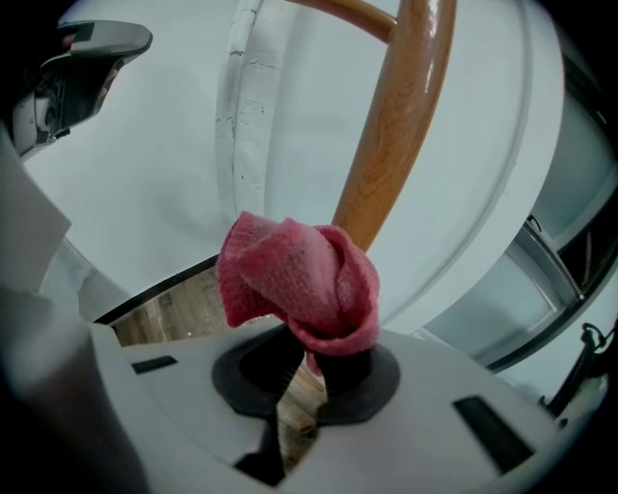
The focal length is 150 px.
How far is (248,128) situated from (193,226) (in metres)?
0.64

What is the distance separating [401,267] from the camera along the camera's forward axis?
411 millimetres

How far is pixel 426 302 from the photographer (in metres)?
0.40

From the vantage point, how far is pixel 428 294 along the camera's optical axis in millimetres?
381

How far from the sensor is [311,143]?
41.4cm

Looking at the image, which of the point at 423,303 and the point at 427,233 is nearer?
the point at 427,233

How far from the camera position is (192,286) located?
852 mm

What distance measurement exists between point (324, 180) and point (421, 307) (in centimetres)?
54.8

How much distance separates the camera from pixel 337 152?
0.38m

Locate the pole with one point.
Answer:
(385,145)

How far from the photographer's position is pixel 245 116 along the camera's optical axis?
0.838 feet

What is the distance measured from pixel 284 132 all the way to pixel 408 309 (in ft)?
2.59

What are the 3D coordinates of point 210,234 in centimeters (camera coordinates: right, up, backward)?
(-61.5, 7.0, -80.1)

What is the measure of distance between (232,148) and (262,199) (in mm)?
211

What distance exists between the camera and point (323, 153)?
0.41 m

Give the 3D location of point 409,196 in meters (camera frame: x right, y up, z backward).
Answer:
(0.253, 0.127, -0.317)

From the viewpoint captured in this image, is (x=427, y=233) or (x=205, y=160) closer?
(x=427, y=233)

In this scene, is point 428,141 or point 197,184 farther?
point 197,184
